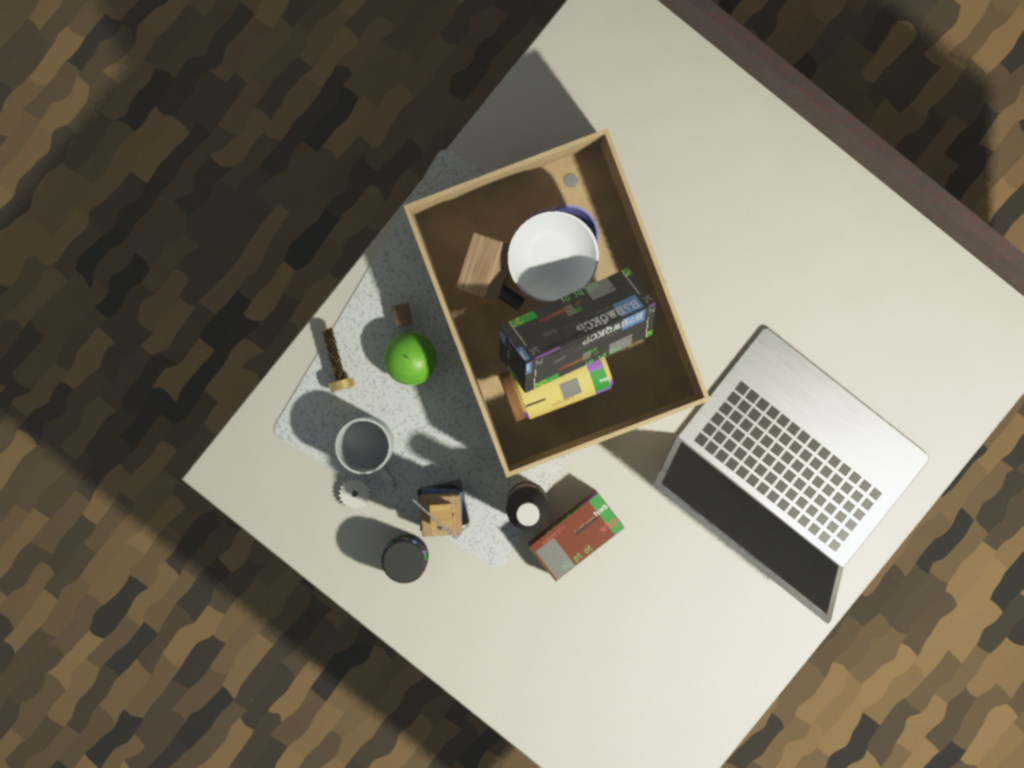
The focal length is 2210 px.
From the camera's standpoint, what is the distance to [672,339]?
3.202 metres

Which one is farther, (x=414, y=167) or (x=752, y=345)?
(x=414, y=167)

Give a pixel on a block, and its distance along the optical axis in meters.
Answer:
[455, 514], 3.036 meters

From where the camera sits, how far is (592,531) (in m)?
3.138

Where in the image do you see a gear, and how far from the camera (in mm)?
(350, 497), 3196 mm

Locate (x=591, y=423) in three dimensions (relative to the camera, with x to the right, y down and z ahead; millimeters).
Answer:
(116, 57, 3205)

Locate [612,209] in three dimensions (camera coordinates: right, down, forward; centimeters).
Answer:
(14.6, -25.3, 319.8)

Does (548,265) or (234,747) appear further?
(234,747)

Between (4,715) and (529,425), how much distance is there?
1.224 meters

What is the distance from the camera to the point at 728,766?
384.4 cm

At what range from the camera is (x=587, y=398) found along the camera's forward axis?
320.4 centimetres

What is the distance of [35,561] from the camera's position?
12.584 feet

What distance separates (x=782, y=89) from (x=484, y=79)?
829 mm

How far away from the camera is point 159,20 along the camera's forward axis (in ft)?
12.517

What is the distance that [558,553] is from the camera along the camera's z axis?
3139 millimetres

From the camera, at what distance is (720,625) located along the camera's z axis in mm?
3216

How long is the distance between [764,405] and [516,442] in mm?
363

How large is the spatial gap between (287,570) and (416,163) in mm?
741
